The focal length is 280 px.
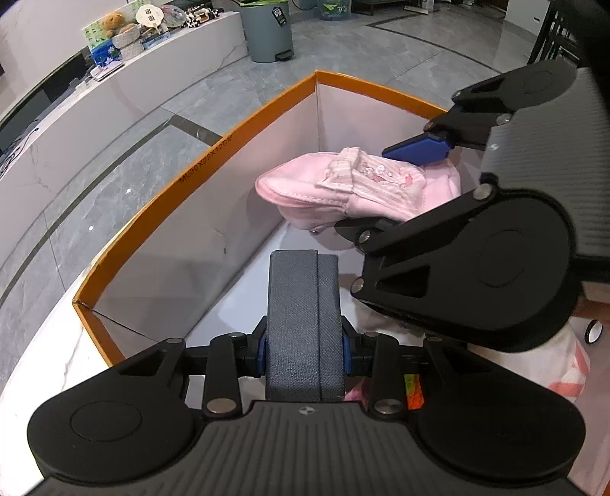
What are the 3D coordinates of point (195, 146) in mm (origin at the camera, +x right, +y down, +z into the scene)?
(-409, -394, 930)

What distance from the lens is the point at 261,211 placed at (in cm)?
20.7

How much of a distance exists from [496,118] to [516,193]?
0.157ft

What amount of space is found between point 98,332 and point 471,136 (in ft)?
0.67

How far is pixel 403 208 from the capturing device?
134 mm

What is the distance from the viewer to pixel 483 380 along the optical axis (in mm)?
60

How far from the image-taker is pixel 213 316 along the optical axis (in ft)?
0.68

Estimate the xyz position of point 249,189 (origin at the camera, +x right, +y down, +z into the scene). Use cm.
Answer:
(-3.8, -4.3, 18.2)

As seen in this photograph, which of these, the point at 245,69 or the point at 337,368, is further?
the point at 245,69

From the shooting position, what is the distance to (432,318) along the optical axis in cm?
7.5

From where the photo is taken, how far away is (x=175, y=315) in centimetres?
17.9

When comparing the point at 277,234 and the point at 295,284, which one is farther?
the point at 277,234

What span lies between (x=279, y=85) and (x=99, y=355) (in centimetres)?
123.9

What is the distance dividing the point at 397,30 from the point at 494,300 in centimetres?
224.9

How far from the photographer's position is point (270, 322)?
0.384 ft

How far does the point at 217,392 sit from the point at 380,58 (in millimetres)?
1622

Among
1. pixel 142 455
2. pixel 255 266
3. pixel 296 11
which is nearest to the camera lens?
pixel 142 455

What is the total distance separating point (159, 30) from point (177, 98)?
41.2 centimetres

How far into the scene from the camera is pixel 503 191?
73 mm

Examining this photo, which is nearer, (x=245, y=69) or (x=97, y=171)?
(x=97, y=171)

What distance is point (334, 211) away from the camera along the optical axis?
0.483 feet

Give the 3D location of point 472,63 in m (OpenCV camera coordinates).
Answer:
(1.027, -1.183, 1.241)

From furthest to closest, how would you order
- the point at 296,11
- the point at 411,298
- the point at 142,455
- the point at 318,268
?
the point at 296,11 > the point at 318,268 > the point at 411,298 > the point at 142,455
